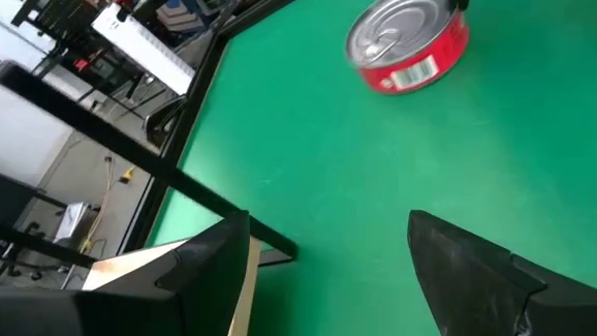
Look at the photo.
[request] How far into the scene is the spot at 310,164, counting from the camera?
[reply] About 0.26 meters
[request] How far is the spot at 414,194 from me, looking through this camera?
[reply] About 0.20 meters
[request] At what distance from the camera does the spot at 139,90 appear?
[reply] About 3.69 meters
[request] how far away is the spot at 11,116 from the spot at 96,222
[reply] About 1.84 meters
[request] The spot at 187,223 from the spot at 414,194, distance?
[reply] About 0.22 meters
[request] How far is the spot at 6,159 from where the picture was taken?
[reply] About 3.29 meters
